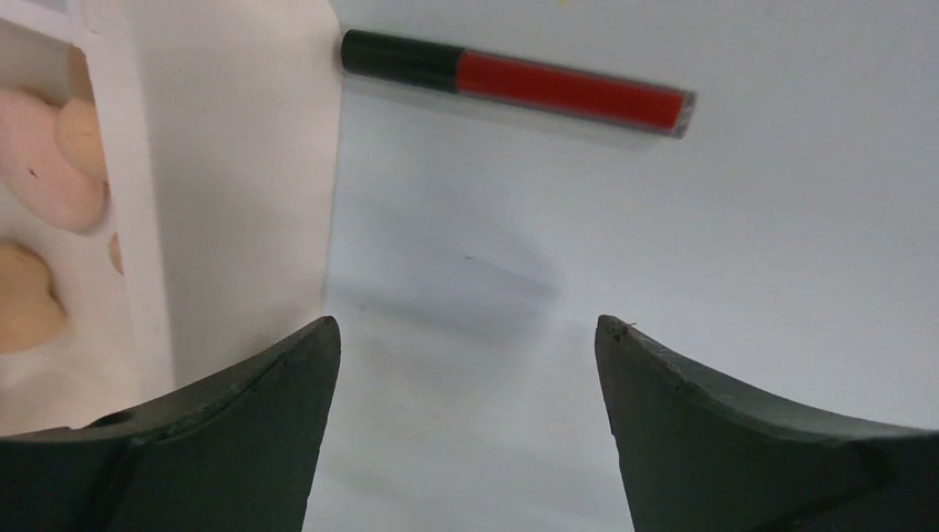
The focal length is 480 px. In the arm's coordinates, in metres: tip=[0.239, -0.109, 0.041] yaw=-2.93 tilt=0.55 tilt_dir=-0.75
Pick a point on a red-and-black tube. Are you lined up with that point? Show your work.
Red-and-black tube: at (439, 67)
Spot straight below the gripper: (495, 281)
Gap right in the picture ~ -0.015 m
Gap up in the picture ~ 0.074 m
Picture right, in the arm's axes = (cos(yaw), sin(yaw)) = (cos(-2.93), sin(-2.93)) = (-0.978, -0.210)
Picture up, in the arm's axes = (-sin(yaw), cos(yaw)) = (0.210, -0.978)
Move = gap right * picture right + gap up * picture up = -0.015 * (-0.978, -0.210) + 0.074 * (0.210, -0.978) = (0.030, -0.069) m
New position = tip + move = (0.239, -0.109) + (0.030, -0.069) = (0.269, -0.178) m
Distance to move = sqrt(0.030**2 + (-0.069)**2) = 0.075 m
Lined up (within 0.02 m)? 0.075 >= 0.02, so no
